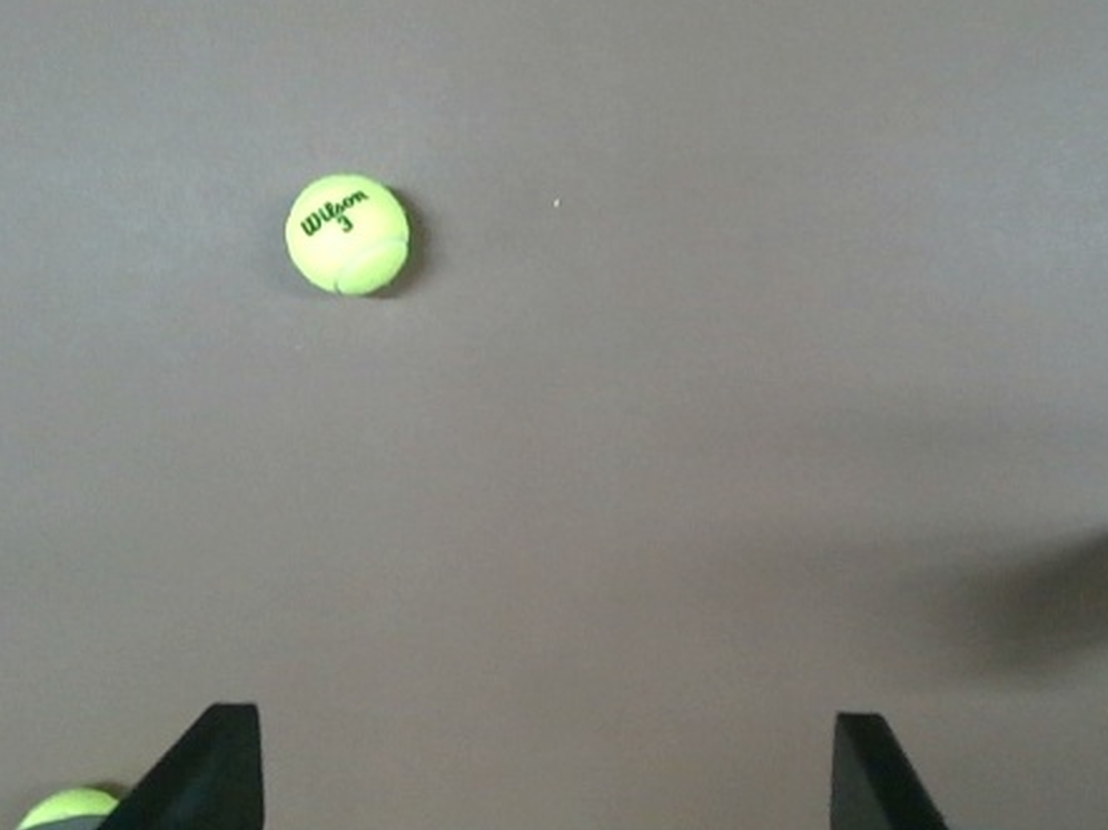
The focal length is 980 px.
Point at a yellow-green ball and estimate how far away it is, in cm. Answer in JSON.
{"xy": [347, 236], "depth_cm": 54.4}
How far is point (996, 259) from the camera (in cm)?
60.6
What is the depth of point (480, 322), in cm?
60.5
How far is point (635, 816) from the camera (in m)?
0.642
